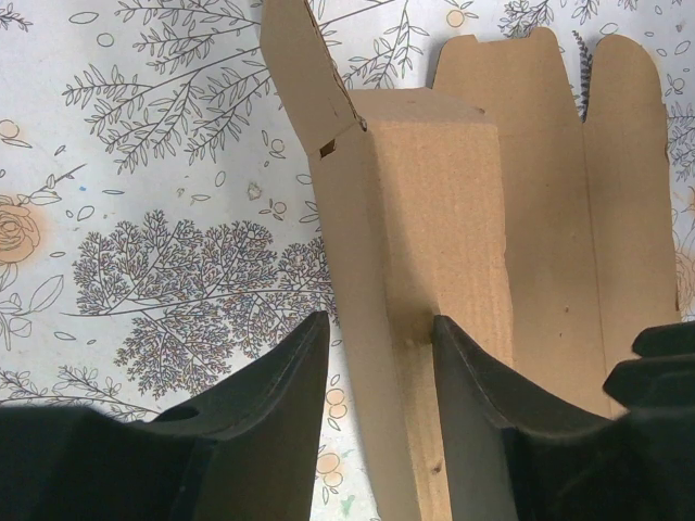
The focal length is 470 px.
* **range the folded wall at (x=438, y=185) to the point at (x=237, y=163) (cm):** 11
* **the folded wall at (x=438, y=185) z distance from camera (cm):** 14
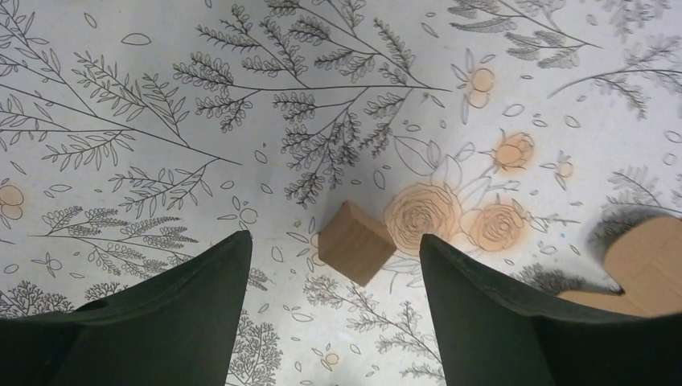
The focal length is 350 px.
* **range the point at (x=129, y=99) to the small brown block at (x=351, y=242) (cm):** 11
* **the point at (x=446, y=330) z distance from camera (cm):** 12
